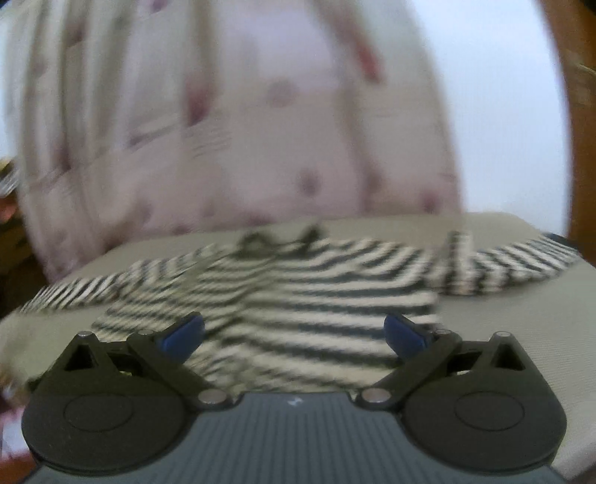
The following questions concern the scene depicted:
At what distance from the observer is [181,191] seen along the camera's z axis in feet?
2.36

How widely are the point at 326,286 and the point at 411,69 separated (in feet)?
1.75

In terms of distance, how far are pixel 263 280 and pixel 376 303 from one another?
6.61 inches

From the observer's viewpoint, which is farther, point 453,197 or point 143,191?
point 143,191

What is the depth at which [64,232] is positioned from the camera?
0.83 metres

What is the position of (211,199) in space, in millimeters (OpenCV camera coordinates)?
(-233, -134, 705)

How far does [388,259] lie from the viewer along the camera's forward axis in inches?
15.99

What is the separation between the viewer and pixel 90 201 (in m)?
0.71

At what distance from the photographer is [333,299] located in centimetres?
33.2

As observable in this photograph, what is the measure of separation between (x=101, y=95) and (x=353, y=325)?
0.91 metres

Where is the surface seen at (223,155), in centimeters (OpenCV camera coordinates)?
(-18.9, -23.8, 65.6)

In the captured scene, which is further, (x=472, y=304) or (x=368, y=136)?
(x=368, y=136)

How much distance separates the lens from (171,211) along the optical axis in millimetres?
749

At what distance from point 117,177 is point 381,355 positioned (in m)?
0.86

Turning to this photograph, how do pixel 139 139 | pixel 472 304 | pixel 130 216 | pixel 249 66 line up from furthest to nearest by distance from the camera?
1. pixel 130 216
2. pixel 139 139
3. pixel 249 66
4. pixel 472 304

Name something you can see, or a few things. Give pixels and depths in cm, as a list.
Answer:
- striped shirt [298,294]: 35.5 cm

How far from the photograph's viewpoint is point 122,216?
2.484ft

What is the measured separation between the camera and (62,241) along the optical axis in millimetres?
841
